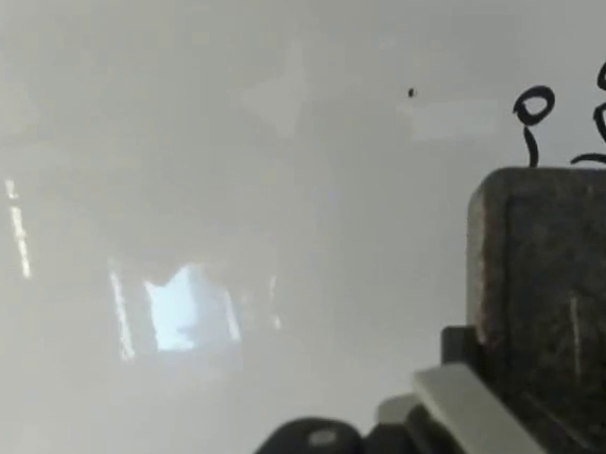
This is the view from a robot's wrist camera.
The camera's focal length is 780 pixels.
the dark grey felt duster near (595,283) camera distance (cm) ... 14.9
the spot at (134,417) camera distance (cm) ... 28.0
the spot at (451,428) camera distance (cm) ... 11.4
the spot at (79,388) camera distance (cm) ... 27.5
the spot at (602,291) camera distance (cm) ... 14.9
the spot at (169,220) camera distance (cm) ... 26.9
